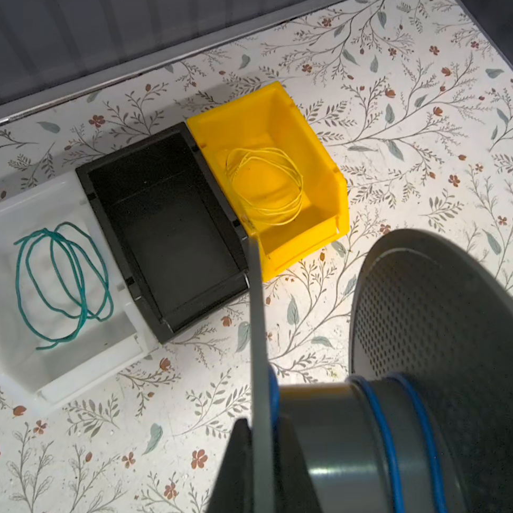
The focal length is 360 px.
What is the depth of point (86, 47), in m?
0.470
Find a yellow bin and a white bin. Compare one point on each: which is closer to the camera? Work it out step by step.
Yellow bin: pixel (261, 121), depth ~ 44.6 cm
White bin: pixel (43, 378), depth ~ 34.8 cm
Compare the depths: 34.8 < 44.6
Answer: white bin
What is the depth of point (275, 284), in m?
0.421
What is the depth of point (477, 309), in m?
0.096
